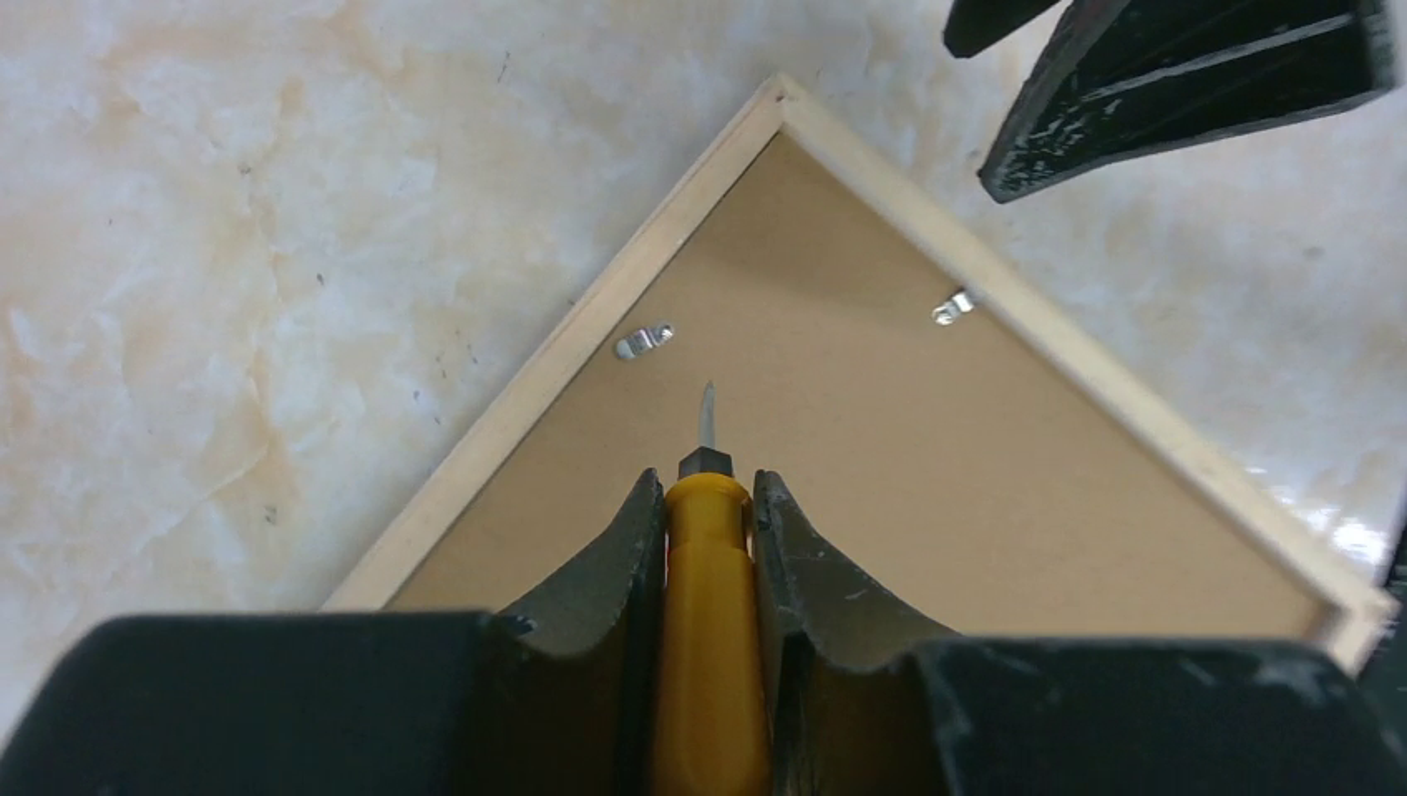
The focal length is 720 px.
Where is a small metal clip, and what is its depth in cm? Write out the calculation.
Location: (642, 340)
Edge pixels: (615, 354), (670, 326)
Apparent size = √((670 − 615)² + (354 − 326)²) = 62 px
Actual size ≈ 2.3 cm
Depth = focal length × actual size ÷ apparent size = 720 × 2.3 ÷ 62 = 26.7 cm
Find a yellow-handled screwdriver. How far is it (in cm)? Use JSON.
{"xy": [712, 632], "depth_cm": 10.0}
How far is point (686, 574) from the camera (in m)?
0.111
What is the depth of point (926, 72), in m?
0.294
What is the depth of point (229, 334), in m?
0.255
